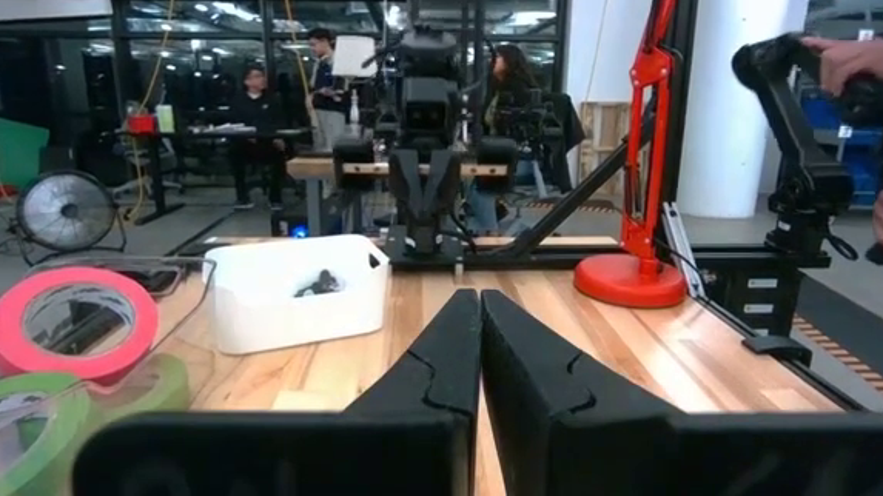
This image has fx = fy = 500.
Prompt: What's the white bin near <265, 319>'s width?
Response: 7.0 inches

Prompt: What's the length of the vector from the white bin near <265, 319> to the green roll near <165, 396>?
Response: 5.0 inches

